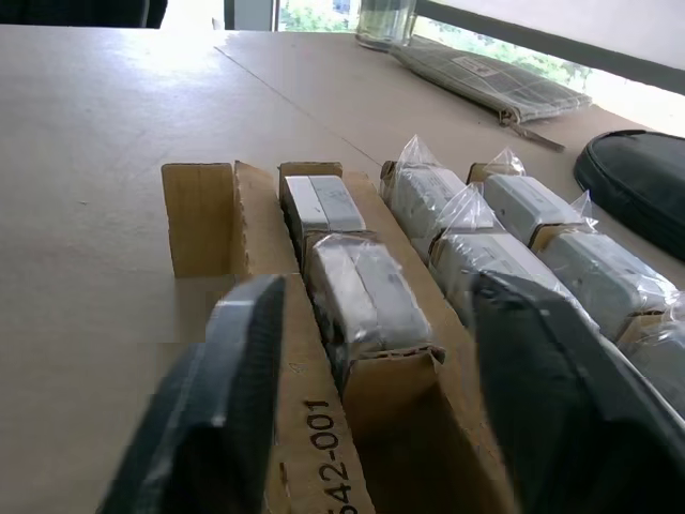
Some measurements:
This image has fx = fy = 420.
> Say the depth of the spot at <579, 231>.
roughly 16.0 centimetres
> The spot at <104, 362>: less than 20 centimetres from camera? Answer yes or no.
yes
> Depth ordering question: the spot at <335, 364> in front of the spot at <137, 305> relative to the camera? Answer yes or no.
yes
